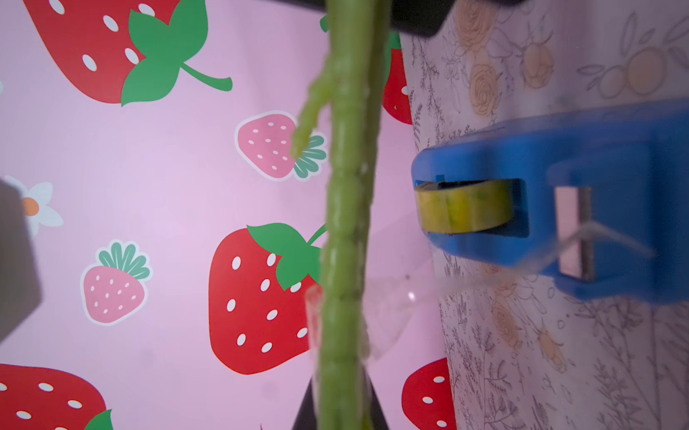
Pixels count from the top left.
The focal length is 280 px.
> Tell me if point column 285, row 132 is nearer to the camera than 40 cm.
Yep.
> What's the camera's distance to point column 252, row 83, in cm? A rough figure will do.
About 29 cm.
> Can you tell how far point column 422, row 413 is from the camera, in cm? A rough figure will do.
About 35 cm.
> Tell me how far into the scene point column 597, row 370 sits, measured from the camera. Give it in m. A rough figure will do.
About 0.12 m.
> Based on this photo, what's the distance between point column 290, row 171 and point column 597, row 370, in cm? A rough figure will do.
About 27 cm.
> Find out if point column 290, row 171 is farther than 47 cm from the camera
Nope.
